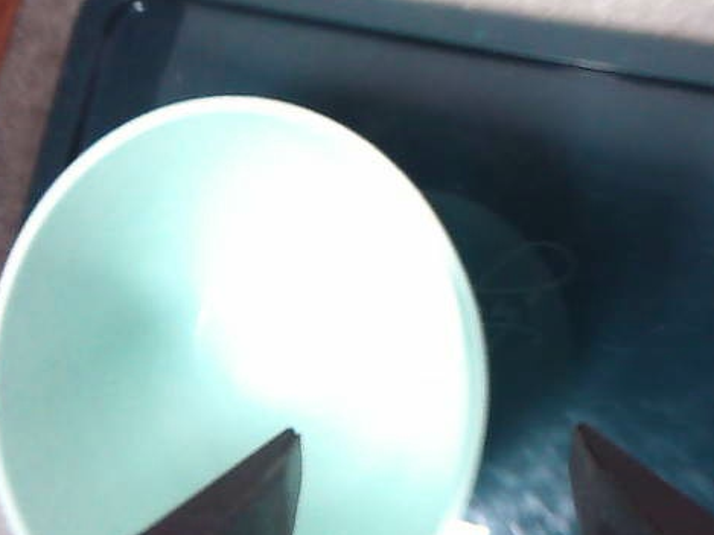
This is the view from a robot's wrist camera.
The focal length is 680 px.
Before grasping the dark teal rectangular tray @ (x=694, y=272), what lateral and vertical alignment move is needed, in centimetres? Round it.
right: 6 centimetres, up: 1 centimetre

How far away along the pointing direction is the dark teal rectangular tray @ (x=694, y=272) from the gripper fingertips, in centimetres? Round it.
around 5 centimetres

